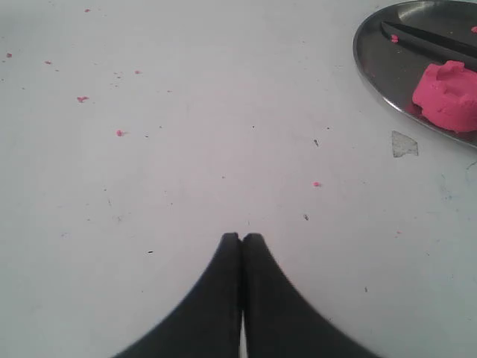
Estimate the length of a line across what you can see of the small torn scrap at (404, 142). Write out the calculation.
True size ≈ 2.1 cm
Endpoints: (392, 144), (416, 142)
Size in the image = sqrt((416 - 392)^2 + (144 - 142)^2) = 24 px
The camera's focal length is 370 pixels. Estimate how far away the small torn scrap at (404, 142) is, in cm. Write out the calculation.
Depth = focal length * true size / size in the image = 370 * 2.1 / 24 = 32.4 cm
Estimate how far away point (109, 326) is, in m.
0.20
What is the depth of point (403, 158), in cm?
29.6
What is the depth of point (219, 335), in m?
0.07
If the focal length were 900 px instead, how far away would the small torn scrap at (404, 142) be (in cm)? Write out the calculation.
Depth = focal length * true size / size in the image = 900 * 2.1 / 24 = 78.8 cm
